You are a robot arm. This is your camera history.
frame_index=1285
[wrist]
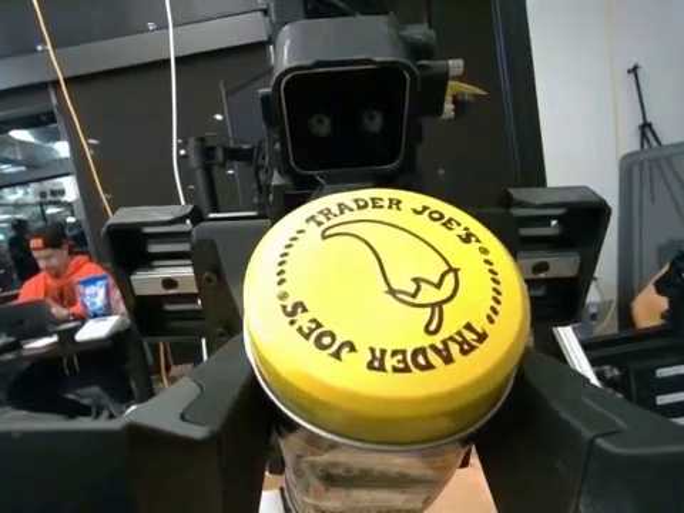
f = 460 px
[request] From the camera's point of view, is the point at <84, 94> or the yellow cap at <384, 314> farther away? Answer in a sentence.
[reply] Of the yellow cap at <384, 314> and the point at <84, 94>, the one sitting further away is the point at <84, 94>.
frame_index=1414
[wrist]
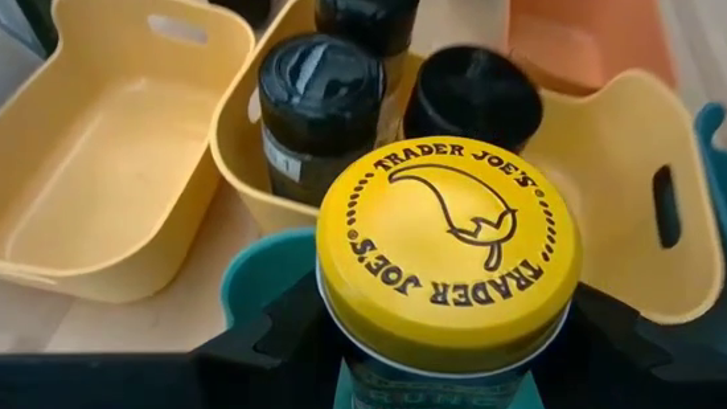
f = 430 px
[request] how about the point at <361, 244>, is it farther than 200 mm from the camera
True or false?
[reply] False.
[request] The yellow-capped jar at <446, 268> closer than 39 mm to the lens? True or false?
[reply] False.
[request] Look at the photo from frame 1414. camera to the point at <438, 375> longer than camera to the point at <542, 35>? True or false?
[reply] False.
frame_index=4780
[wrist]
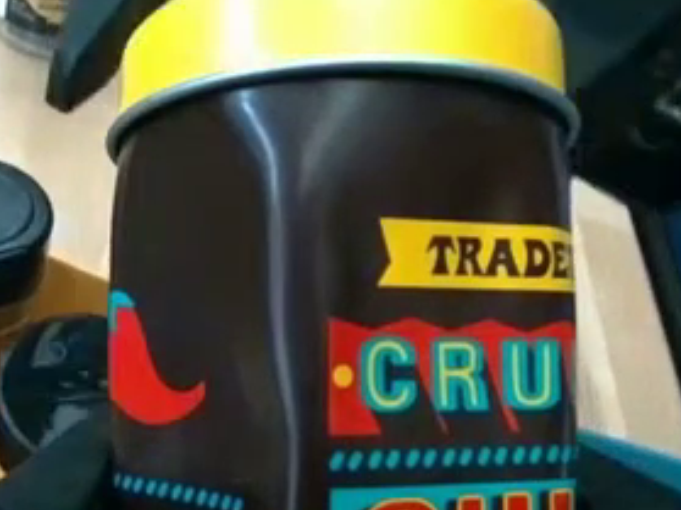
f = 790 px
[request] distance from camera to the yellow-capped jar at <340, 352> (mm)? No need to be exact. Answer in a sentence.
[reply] Measured from the camera, the yellow-capped jar at <340, 352> is 71 mm away.
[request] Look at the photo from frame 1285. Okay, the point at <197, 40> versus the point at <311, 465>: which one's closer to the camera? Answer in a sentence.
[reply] Of the point at <197, 40> and the point at <311, 465>, nearest the camera position is the point at <311, 465>.
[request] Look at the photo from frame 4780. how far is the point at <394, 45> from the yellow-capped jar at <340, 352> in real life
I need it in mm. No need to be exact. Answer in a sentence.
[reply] distance from the yellow-capped jar at <340, 352> to the point at <394, 45> is roughly 28 mm
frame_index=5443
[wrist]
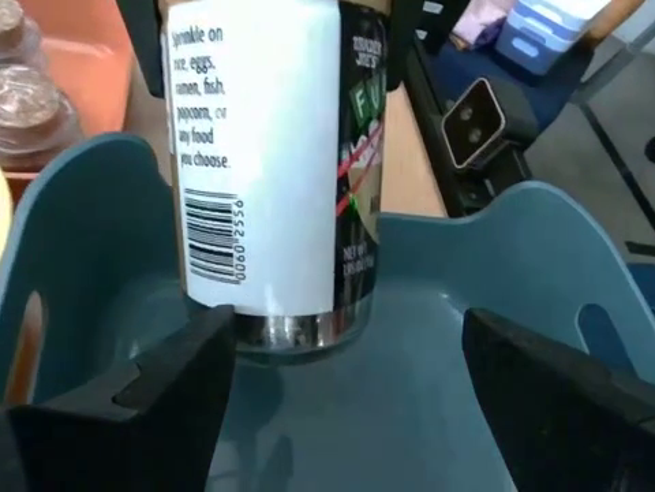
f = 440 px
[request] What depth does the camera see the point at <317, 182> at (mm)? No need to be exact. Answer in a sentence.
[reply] From the lens, the point at <317, 182> is about 96 mm away.
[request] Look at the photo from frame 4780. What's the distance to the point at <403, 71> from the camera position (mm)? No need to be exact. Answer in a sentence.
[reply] The point at <403, 71> has a depth from the camera of 75 mm.
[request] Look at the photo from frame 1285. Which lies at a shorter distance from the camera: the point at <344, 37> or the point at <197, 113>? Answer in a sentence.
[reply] From the camera's viewpoint, the closer of the point at <344, 37> and the point at <197, 113> is the point at <344, 37>.
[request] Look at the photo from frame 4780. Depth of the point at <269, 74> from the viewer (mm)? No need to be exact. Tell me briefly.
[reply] The depth of the point at <269, 74> is 75 mm.
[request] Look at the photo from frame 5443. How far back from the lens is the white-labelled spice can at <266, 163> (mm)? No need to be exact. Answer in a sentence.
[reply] Relative to the camera, the white-labelled spice can at <266, 163> sits at a depth of 93 mm.
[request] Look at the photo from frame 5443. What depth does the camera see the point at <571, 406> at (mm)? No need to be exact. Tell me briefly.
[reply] The depth of the point at <571, 406> is 69 mm.
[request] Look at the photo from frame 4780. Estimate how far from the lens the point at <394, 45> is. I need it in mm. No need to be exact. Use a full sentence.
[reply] The camera's distance to the point at <394, 45> comes out to 75 mm.
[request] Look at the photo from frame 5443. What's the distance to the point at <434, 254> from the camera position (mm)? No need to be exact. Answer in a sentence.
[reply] Relative to the camera, the point at <434, 254> sits at a depth of 220 mm.
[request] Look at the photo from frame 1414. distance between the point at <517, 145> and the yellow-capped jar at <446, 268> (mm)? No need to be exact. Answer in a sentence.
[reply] A string stretched from the point at <517, 145> to the yellow-capped jar at <446, 268> would measure 79 mm.
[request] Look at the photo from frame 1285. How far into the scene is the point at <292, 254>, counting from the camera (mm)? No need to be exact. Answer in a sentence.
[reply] The distance between the lens and the point at <292, 254> is 76 mm.
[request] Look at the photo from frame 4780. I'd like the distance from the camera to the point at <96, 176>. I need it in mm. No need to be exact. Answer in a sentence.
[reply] Measured from the camera, the point at <96, 176> is 392 mm away.
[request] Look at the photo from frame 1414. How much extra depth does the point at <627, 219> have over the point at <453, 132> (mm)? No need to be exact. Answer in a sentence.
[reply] Behind the point at <453, 132>, at a greater camera distance, sits the point at <627, 219>, by 92 mm.
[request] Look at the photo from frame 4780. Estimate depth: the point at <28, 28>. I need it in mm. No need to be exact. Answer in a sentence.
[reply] The point at <28, 28> appears at a camera distance of 416 mm.
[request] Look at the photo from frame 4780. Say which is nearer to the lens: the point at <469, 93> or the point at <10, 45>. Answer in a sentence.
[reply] Out of the point at <469, 93> and the point at <10, 45>, closest to the camera is the point at <469, 93>.
